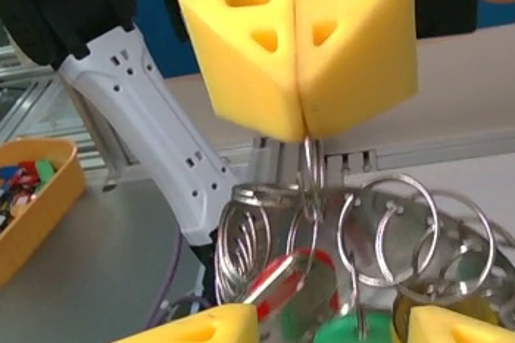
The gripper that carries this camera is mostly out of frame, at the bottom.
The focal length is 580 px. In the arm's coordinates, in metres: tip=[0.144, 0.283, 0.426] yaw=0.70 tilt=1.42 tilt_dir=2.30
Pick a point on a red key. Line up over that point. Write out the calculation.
Red key: pixel (289, 306)
Spot straight below the gripper: below the picture
Gap right in the picture ~ -0.011 m
Gap up in the picture ~ 0.017 m
Picture right, in the arm's axes = (cos(yaw), sin(yaw)) = (cos(0.70), sin(0.70)) = (0.765, 0.644)
Picture up, in the arm's axes = (-sin(yaw), cos(yaw)) = (-0.644, 0.765)
Move = gap right * picture right + gap up * picture up = -0.011 * (0.765, 0.644) + 0.017 * (-0.644, 0.765) = (-0.019, 0.006) m
Target = tip + move = (0.144, 0.283) + (-0.019, 0.006) = (0.125, 0.289) m
Distance to move = sqrt((-0.019)**2 + 0.006**2) = 0.01992 m
Lined up already (within 0.02 m)? 0.01992 < 0.02, so yes
